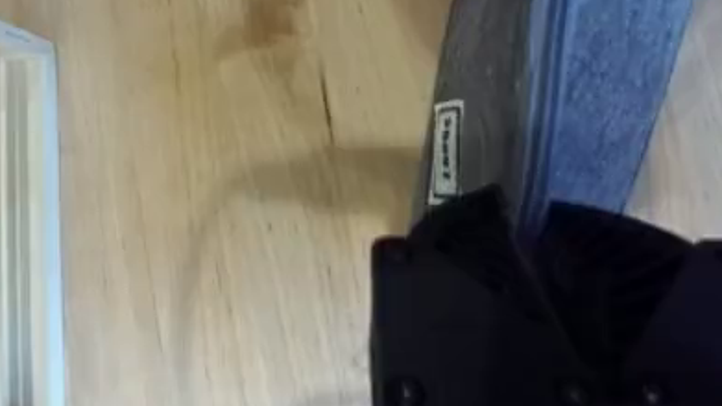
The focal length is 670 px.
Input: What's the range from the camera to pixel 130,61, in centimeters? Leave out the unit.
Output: 31.0
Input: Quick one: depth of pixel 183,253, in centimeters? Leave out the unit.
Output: 30.1
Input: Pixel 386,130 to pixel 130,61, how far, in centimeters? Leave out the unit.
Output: 12.5
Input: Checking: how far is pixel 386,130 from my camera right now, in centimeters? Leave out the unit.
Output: 28.8
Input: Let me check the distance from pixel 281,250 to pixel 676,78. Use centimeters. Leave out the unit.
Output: 17.8
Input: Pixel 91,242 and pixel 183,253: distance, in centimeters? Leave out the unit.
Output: 4.6
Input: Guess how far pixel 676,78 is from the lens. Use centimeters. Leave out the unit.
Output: 26.9
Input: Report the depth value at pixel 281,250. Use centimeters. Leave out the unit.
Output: 29.4
